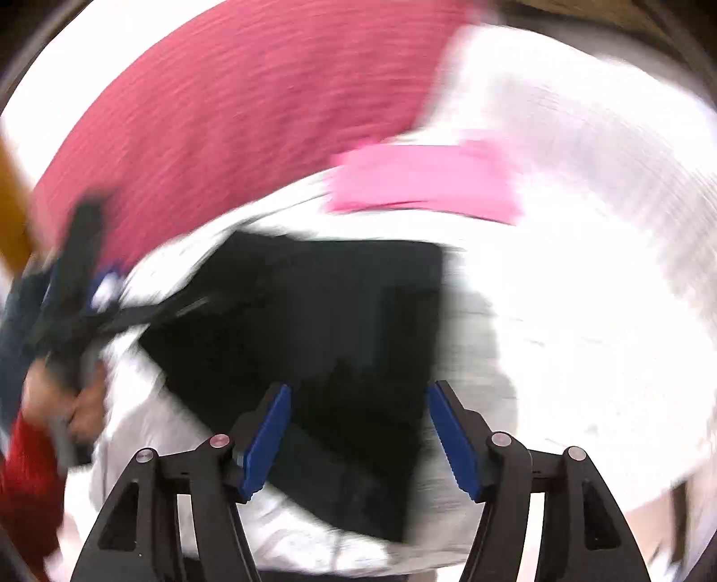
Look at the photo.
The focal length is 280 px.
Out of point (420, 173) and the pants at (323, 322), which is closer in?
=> It looks like the pants at (323, 322) is nearer.
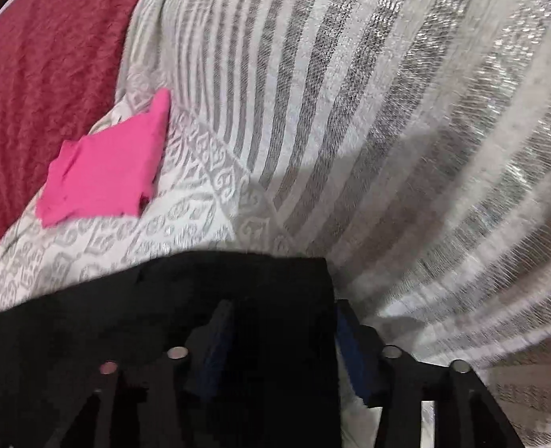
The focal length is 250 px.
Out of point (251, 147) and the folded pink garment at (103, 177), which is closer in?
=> It looks like point (251, 147) is nearer.
